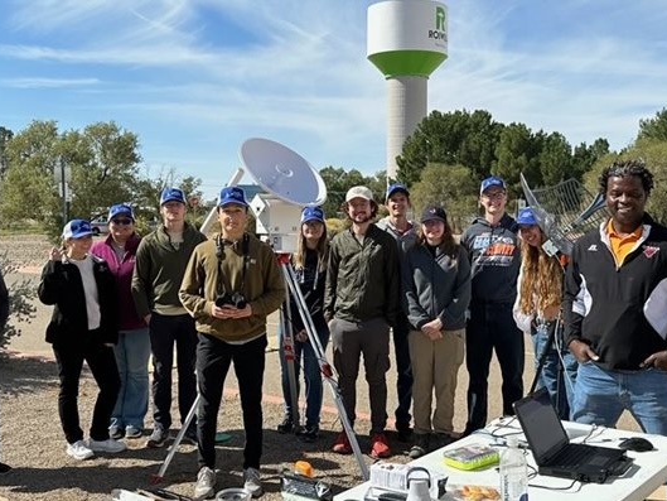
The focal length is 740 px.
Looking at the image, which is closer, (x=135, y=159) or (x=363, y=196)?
(x=363, y=196)

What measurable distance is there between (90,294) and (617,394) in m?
4.01

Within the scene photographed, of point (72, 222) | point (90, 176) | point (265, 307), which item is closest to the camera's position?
point (265, 307)

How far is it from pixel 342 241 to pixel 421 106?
66.4 m

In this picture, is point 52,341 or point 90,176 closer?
point 52,341

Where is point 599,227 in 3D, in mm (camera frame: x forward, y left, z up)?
(3849, -1390, 119)

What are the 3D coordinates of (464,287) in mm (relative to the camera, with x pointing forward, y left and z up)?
(5843, -1037, -289)

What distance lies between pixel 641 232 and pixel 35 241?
40.0 meters

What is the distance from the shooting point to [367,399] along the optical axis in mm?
7592

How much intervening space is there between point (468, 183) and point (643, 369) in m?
50.4

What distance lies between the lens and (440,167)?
53.9 m

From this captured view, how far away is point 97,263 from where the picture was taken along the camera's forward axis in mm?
6064

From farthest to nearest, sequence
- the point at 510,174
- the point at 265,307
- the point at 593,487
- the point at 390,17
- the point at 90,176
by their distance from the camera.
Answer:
the point at 390,17, the point at 510,174, the point at 90,176, the point at 265,307, the point at 593,487

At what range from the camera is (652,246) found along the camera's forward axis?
11.7 ft

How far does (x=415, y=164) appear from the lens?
2384 inches

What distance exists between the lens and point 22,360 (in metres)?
9.64

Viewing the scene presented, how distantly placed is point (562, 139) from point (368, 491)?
57034 millimetres

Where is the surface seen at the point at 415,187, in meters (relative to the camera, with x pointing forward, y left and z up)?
(55.26, -6.12, 4.71)

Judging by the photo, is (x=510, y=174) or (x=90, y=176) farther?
(x=510, y=174)

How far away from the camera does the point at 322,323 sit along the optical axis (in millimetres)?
6441

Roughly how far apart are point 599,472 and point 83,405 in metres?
5.75

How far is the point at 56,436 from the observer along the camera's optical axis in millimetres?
6496

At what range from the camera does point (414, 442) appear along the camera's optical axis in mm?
6070
